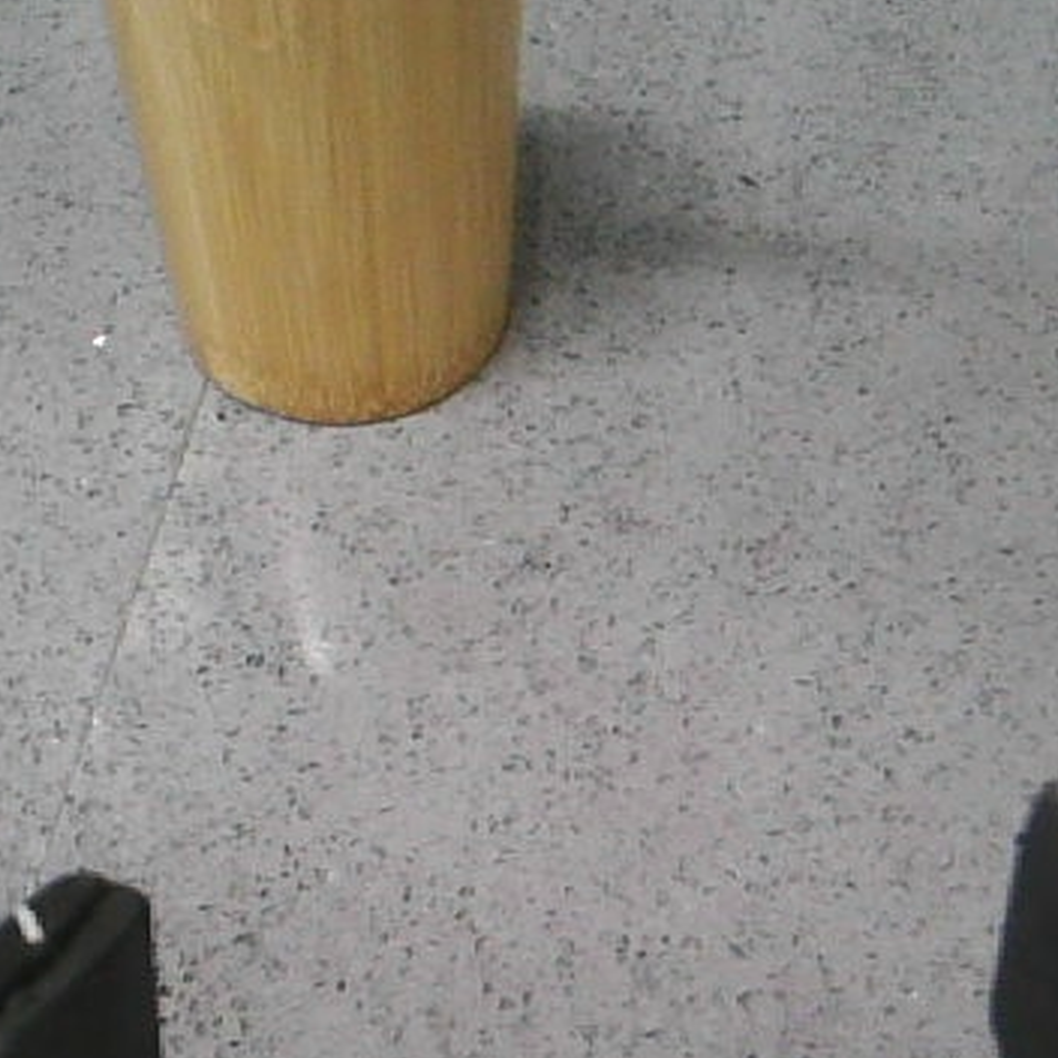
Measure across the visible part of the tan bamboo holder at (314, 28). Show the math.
True size ~ 7.6 cm
Opposite edges: (142, 150), (515, 150)
Apparent size = 515 - 142 = 373 px
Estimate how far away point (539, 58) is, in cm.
41.9
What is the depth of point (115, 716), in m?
0.300
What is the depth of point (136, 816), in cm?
28.9
